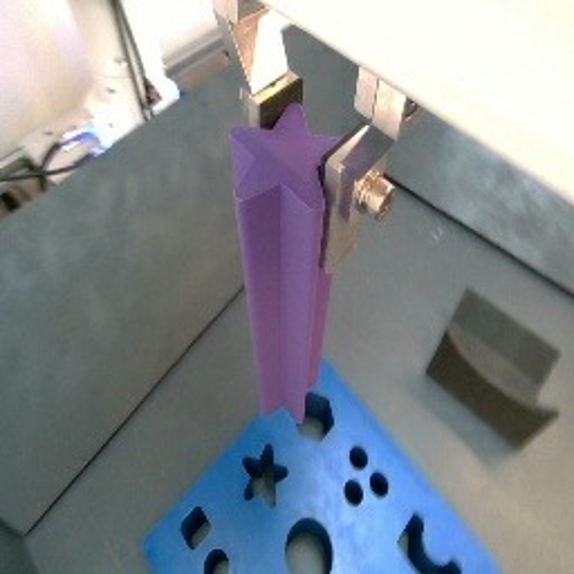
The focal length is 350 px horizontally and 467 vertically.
Question: How far is the bright blue board at (339, 521) from where the picture was taken in centimeters? Roughly is fine.
Answer: 32 cm

Question: In this picture, how far from the camera is the surface at (182, 72) in centimeters? Roughly is fine.
Answer: 93 cm

Question: Report the depth value at the surface at (167, 99). (in centimeters) Roughly is fine.
Answer: 57 cm

Question: Check which of the surface at (196, 283) and the surface at (303, 196) is farther from the camera.
Answer: The surface at (196, 283)

Question: Please compare the surface at (176, 57) and the surface at (368, 328) and say which is nearer to the camera.
Answer: The surface at (368, 328)

Question: Depth to the surface at (409, 411), please. (in centimeters) Roughly is fine.
Answer: 42 cm

Question: What distance is there between the bright blue board at (339, 521) and the surface at (176, 57) in centimeters? Roughly is fine.
Answer: 93 cm

Question: Say how far the surface at (409, 411) is from the surface at (167, 99). (in centimeters) Roughly is fine.
Answer: 51 cm

